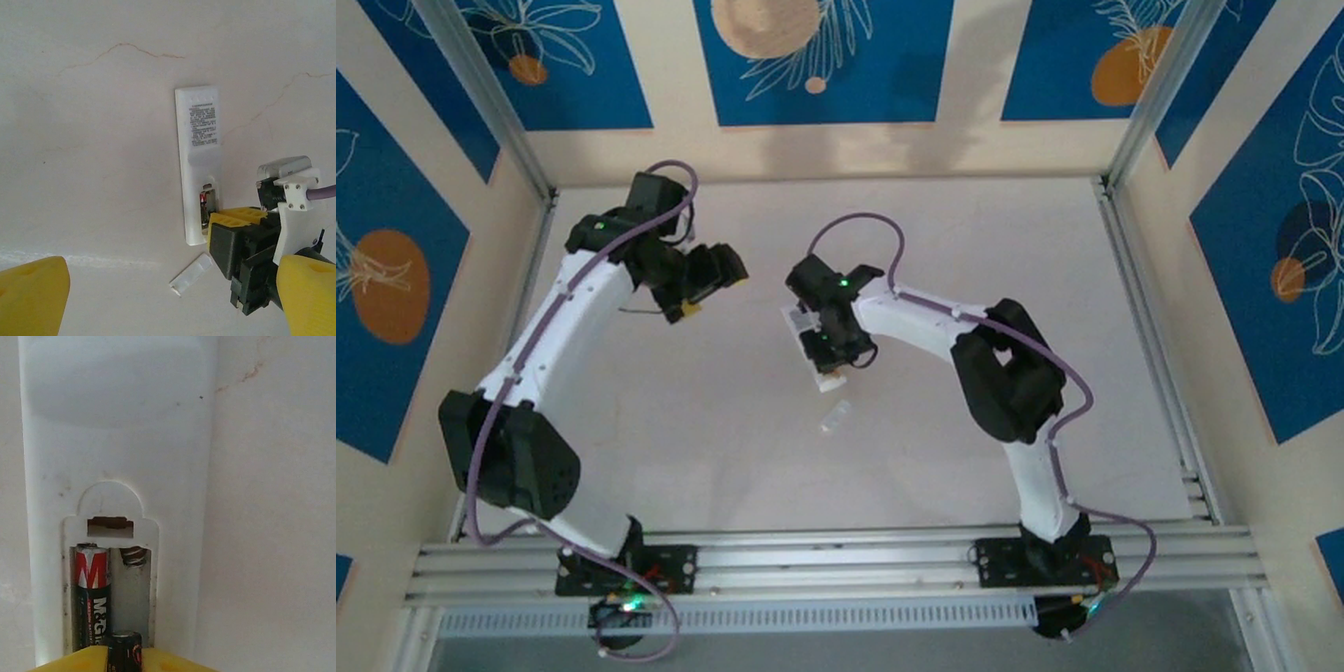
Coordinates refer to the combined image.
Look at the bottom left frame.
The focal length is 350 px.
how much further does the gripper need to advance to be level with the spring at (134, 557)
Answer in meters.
0.01 m
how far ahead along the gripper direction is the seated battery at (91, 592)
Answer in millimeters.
8 mm
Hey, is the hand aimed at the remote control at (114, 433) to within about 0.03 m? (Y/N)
N
